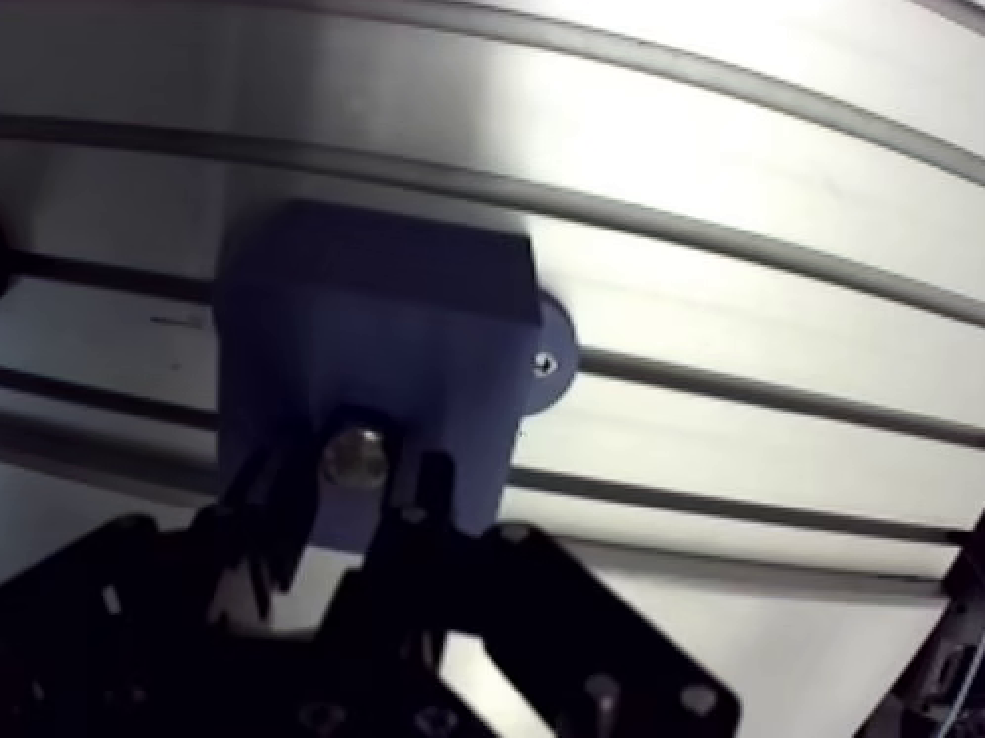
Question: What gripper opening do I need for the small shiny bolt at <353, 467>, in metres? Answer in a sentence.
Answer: The small shiny bolt at <353, 467> is roughly 0.015 m across.

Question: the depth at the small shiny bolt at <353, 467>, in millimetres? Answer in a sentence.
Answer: The estimated depth of the small shiny bolt at <353, 467> from the camera is 175 mm.

